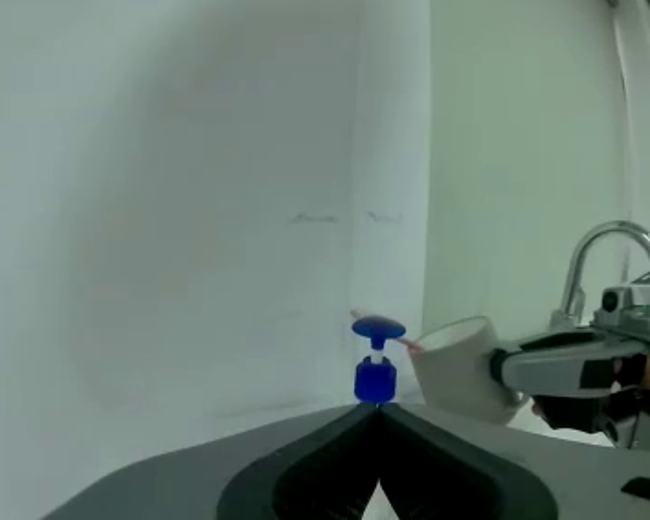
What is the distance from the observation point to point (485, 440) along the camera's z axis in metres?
0.065

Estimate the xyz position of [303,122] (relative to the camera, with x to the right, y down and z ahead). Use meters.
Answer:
(-0.023, -0.135, 0.260)

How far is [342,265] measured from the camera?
0.935 feet

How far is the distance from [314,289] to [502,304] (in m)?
0.381

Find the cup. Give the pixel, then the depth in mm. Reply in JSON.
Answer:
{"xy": [452, 366], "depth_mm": 181}

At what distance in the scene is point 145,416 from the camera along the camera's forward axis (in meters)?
0.241

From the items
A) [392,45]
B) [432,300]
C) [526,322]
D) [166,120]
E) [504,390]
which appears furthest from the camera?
[526,322]

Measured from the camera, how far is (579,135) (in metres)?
0.547

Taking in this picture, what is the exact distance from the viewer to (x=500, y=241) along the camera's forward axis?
0.440m

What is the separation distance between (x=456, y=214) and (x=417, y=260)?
6.04 inches

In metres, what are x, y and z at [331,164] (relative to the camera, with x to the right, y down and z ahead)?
(0.005, -0.096, 0.272)

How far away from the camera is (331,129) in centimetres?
26.8

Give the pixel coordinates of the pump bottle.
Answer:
[375, 359]

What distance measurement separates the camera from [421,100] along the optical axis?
0.290 metres

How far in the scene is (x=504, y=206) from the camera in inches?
17.23

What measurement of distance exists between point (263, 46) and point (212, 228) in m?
0.186

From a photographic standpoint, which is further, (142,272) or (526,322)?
(526,322)

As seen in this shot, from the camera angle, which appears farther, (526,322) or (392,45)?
(526,322)

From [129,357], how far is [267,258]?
0.539ft
